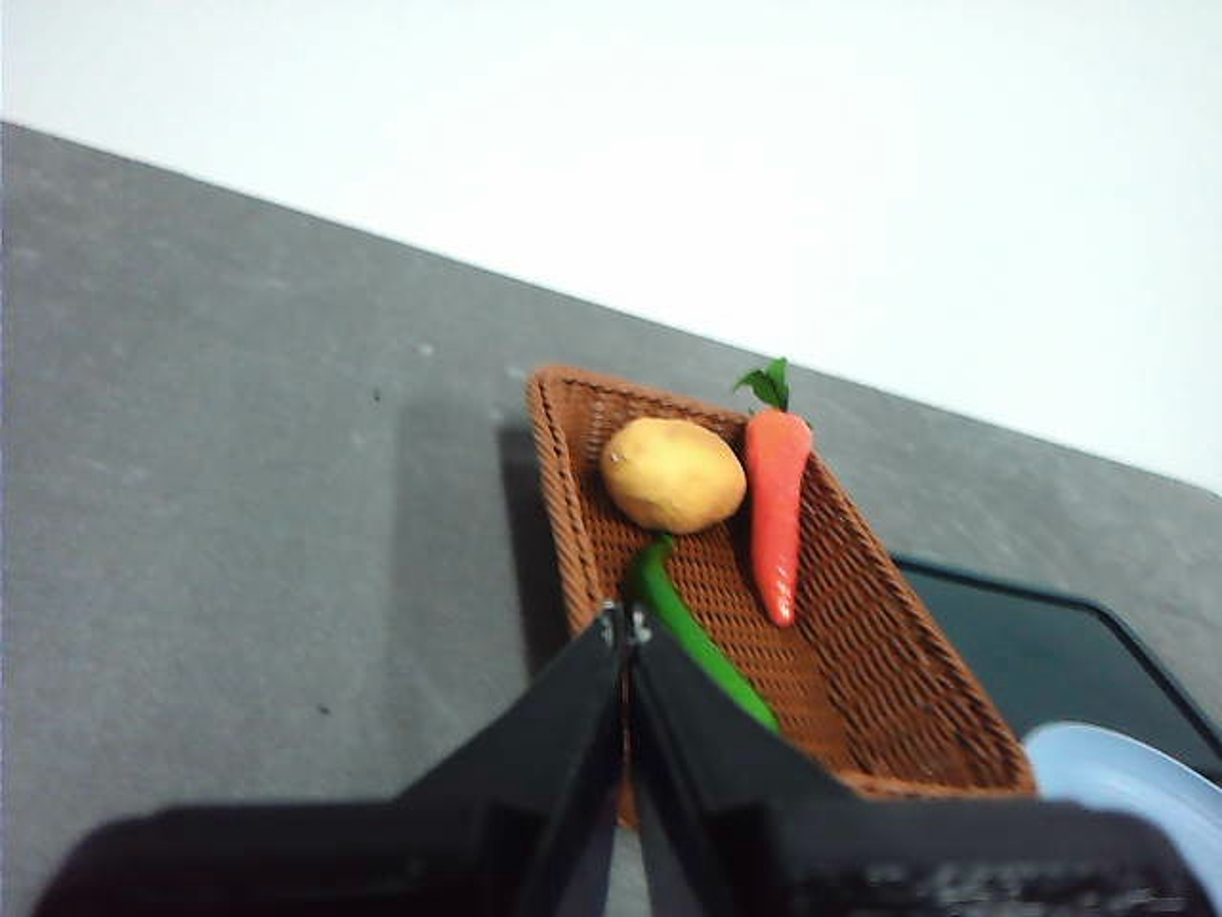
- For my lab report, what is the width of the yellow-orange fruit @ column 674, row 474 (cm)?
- 8 centimeters
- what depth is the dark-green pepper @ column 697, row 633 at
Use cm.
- 38 centimeters
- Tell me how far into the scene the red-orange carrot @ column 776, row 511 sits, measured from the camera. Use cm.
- 48 centimeters
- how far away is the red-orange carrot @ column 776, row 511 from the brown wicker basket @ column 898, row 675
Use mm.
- 111 millimeters
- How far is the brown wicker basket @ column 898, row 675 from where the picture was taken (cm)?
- 41 centimeters
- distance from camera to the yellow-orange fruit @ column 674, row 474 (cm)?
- 45 centimeters
